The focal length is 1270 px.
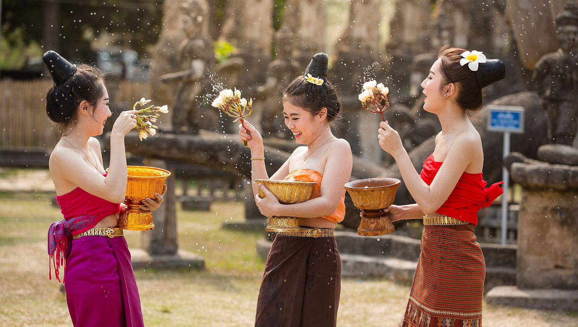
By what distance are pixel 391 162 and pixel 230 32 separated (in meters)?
19.9

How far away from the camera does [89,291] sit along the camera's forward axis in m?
6.19

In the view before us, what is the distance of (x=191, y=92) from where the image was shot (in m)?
15.4

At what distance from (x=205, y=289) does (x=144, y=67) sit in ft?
139

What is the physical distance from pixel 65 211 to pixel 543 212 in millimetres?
6847

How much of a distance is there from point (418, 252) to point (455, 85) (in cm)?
853

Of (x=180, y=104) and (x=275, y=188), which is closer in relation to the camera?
(x=275, y=188)

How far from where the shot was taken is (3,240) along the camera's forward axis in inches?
728

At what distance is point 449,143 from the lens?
6258mm

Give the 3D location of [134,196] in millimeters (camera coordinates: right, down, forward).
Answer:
(-801, 168, 6578)

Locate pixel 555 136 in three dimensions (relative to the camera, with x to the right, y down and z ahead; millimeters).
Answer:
(2661, -272, 12711)

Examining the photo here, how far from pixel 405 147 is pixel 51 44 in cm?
2525

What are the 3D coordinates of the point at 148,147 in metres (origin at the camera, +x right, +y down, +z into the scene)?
(-1.52, -0.17, 13.73)

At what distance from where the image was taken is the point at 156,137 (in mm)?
13750

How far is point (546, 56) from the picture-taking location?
12.6m

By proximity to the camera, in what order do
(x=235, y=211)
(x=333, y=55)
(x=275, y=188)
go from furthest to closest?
(x=333, y=55) > (x=235, y=211) > (x=275, y=188)

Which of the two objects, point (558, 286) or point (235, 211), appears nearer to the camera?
point (558, 286)

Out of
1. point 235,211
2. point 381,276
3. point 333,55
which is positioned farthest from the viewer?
point 333,55

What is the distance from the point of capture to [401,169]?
20.3 feet

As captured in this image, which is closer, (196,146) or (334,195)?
(334,195)

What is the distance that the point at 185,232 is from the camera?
68.7ft

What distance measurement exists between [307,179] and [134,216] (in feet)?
3.20

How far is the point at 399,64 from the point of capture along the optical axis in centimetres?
3322
